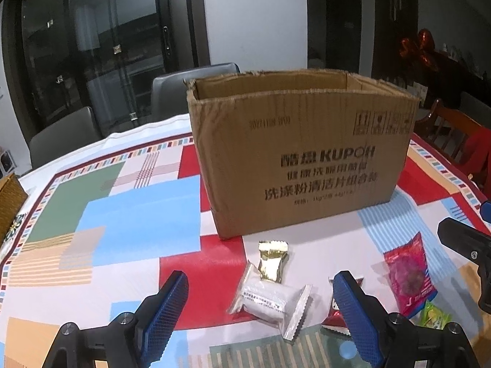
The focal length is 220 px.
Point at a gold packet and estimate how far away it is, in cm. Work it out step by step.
Location: (272, 265)
Opposite edges: (259, 261), (285, 262)
Size in the image = sqrt((285 - 259)^2 + (262 - 261)^2) = 26 px
Real size: about 2.6 cm
Depth = focal length * real size / size in the image = 220 * 2.6 / 26 = 22.0 cm
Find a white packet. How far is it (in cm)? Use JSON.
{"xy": [272, 303], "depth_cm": 16.8}
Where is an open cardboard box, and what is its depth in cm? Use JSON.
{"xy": [300, 156], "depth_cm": 19.1}
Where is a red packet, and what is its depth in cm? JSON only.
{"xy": [409, 276], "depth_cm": 17.2}
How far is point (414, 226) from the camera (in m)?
0.247
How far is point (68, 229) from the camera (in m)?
0.273
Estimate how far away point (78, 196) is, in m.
0.339
